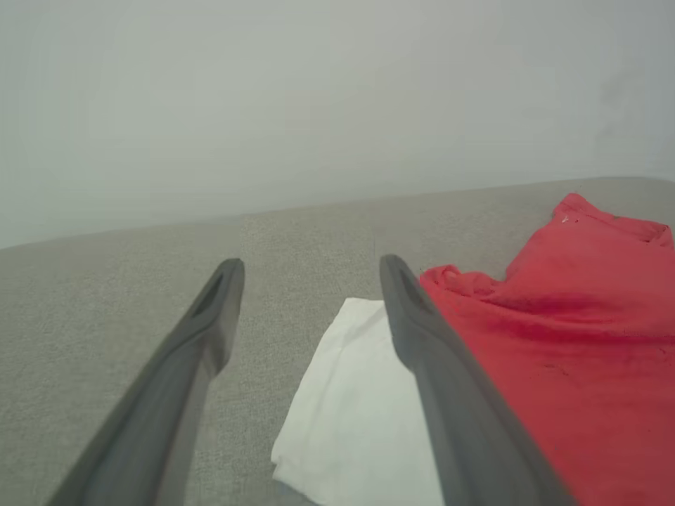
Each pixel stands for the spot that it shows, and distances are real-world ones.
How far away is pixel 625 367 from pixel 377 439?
0.18 meters

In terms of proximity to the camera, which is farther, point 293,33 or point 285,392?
point 293,33

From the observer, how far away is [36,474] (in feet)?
0.58

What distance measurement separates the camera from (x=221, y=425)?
0.20 metres

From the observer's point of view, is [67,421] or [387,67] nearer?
[67,421]

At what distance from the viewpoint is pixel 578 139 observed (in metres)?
0.72

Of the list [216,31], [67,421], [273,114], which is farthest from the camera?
[273,114]

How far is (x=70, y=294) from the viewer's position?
29.9cm

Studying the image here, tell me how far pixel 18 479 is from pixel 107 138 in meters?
0.48

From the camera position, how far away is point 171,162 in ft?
1.79

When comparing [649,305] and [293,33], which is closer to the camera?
[649,305]

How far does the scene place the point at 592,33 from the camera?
59.4 centimetres

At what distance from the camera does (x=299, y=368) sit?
0.772 ft

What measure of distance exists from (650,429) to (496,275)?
151mm

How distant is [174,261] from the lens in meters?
0.34

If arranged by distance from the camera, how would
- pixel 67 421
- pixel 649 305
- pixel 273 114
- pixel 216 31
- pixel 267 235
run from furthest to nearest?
pixel 273 114, pixel 216 31, pixel 267 235, pixel 649 305, pixel 67 421

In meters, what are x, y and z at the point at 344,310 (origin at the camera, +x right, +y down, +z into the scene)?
(0.005, 0.046, 0.278)

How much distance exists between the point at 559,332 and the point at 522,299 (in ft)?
0.10

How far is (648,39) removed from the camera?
62.6 cm

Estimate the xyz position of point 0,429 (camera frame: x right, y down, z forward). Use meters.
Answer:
(-0.207, 0.109, 0.197)

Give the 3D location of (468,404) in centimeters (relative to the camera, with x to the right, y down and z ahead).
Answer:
(2.4, 2.8, 6.4)

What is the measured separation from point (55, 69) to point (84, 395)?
1.545 ft

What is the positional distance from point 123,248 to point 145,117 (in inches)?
9.80
